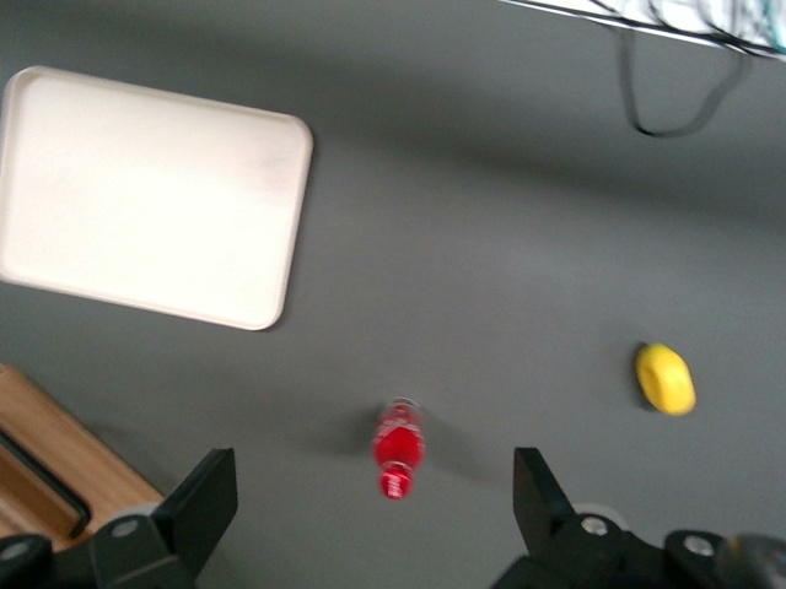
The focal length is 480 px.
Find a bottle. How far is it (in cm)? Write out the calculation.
Location: (399, 446)
Endpoints: (372, 449), (424, 449)
Apparent span = 424 − 372 = 52 px
Real span ≈ 5.4 cm
Distance from the camera = focal length × real span ÷ apparent span = 480 × 5.4 ÷ 52 = 49.8 cm
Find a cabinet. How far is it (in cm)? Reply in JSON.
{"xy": [43, 460], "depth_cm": 54.6}
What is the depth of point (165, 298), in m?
0.60
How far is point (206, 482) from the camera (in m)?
0.12
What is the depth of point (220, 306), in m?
0.60
